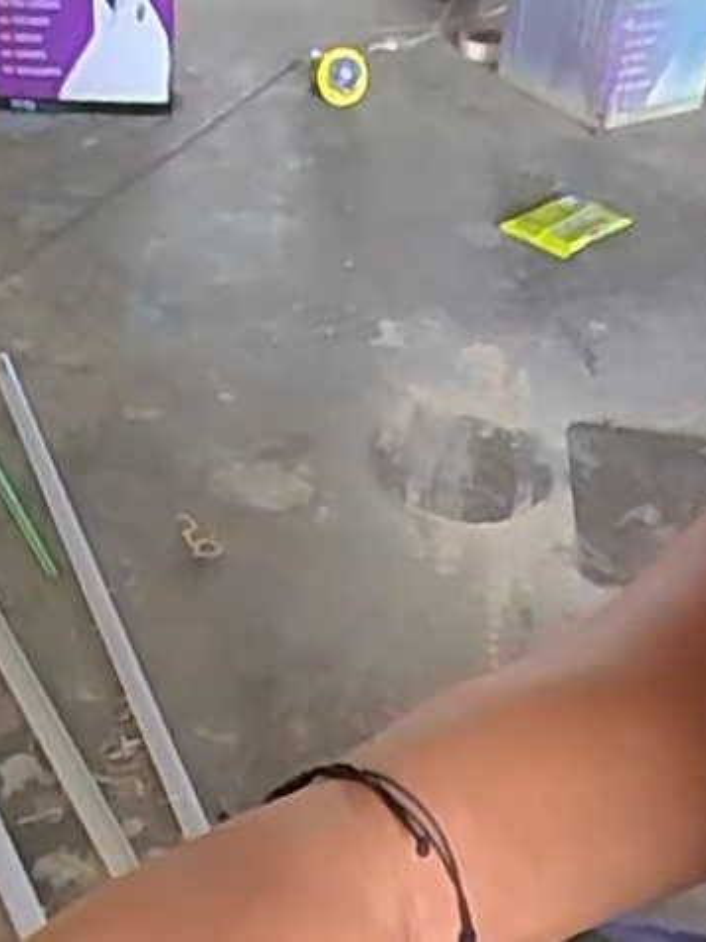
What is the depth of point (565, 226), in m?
1.581
